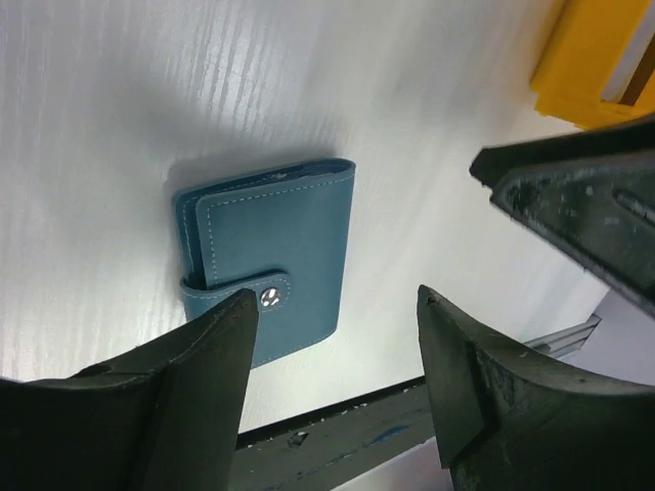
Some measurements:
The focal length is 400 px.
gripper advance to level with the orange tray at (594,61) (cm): 13.9
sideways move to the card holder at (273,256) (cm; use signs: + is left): +2.7
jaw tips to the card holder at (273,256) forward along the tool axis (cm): 2.6
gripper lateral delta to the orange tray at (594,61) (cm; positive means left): -14.2
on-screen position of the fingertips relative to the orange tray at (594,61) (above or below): below
